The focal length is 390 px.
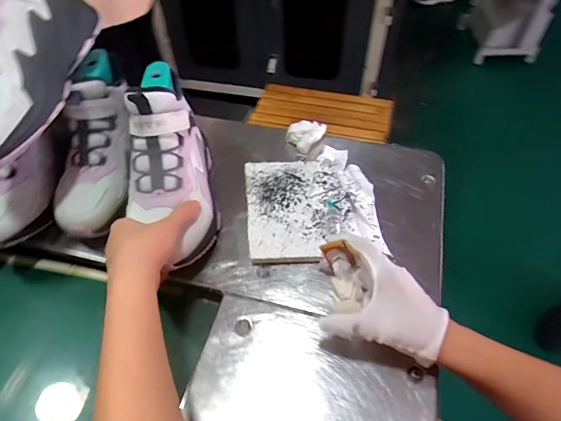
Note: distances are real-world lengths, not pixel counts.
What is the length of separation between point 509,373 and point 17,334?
1.776 ft

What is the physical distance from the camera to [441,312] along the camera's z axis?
1.244 feet

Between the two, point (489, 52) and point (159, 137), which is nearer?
point (159, 137)

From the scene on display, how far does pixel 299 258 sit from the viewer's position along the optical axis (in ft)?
1.487

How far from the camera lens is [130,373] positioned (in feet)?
0.845

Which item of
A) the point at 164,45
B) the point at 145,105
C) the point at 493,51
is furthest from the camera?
the point at 493,51

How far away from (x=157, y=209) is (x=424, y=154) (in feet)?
1.254

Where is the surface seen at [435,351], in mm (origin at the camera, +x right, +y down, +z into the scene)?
(139, 128, 352)

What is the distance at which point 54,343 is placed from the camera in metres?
0.447

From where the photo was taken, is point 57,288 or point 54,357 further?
point 57,288

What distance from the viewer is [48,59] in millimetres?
421

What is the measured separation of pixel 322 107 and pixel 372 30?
64.9cm

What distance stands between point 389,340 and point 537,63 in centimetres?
232.2

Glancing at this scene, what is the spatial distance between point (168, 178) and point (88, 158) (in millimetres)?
120

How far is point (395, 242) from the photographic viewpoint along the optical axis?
48.5 centimetres

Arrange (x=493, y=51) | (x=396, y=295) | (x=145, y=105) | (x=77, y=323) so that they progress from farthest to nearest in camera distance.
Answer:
(x=493, y=51)
(x=77, y=323)
(x=145, y=105)
(x=396, y=295)

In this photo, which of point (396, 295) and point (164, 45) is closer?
point (396, 295)

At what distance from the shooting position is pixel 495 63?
2.125 meters

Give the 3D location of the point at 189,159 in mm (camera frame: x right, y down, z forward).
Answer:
(-111, -62, 469)

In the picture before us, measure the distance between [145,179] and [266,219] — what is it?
0.153m

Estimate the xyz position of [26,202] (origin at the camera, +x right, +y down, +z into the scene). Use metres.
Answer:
(-0.313, -0.010, 0.460)

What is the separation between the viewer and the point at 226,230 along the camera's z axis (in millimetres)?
492

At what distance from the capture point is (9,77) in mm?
377
